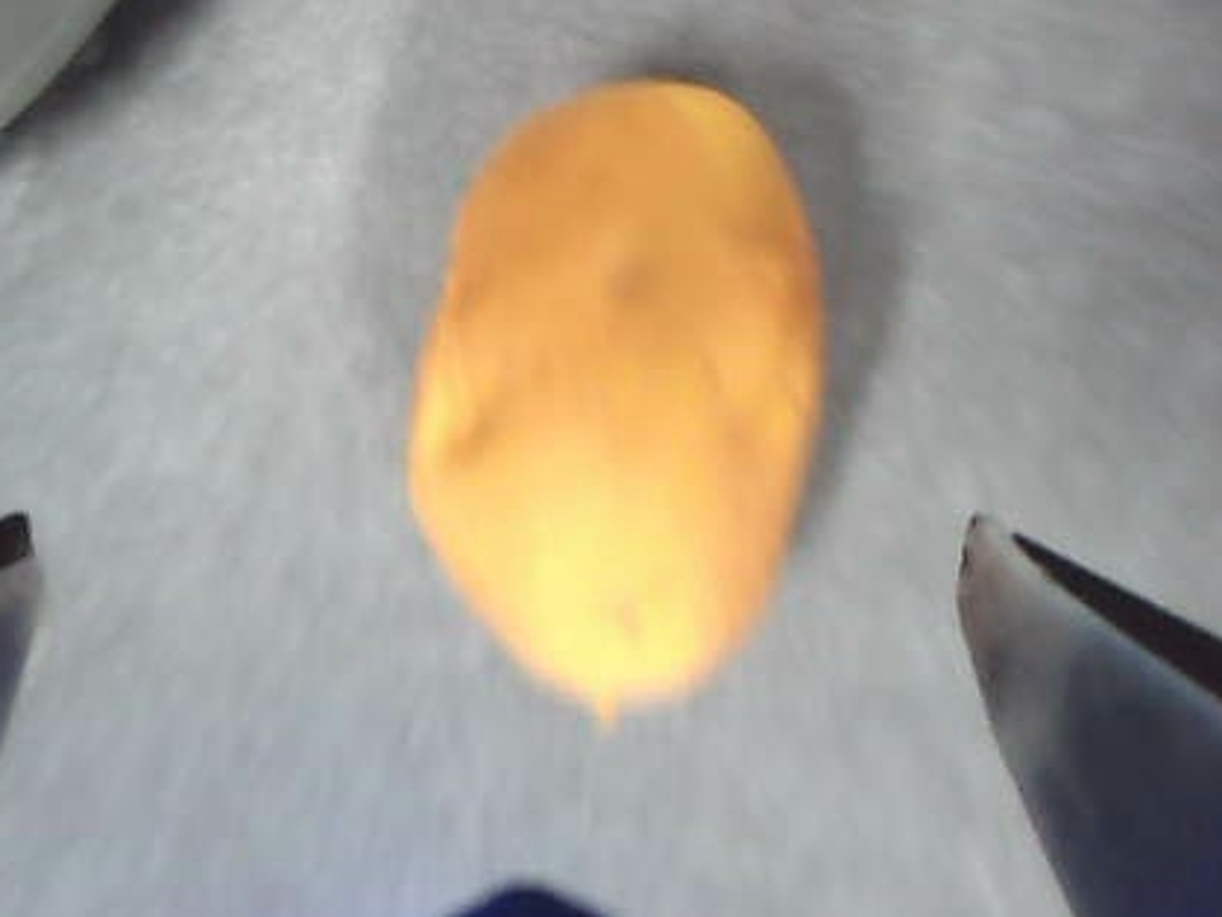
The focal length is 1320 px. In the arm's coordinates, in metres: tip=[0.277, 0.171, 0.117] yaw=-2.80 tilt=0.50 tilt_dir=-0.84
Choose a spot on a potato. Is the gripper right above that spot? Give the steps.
Potato: pixel (619, 388)
Where the gripper would land: (575, 514)
Offset right in the picture ≈ 0.006 m
Offset up in the picture ≈ 0.018 m
Picture right, in the arm's axes = (cos(yaw), sin(yaw)) = (cos(-2.80), sin(-2.80)) = (-0.942, -0.335)
Picture up, in the arm's axes = (-sin(yaw), cos(yaw)) = (0.335, -0.942)
Move = offset right × picture right + offset up × picture up = 0.006 × (-0.942, -0.335) + 0.018 × (0.335, -0.942) = (0.000, -0.019) m
Goal = tip + move = (0.277, 0.171) + (0.000, -0.019) = (0.277, 0.152) m
Distance to move = √(0.000² + (-0.019)²) = 0.019 m
Lined up (within 0.02 m)? 0.019 < 0.02, so yes
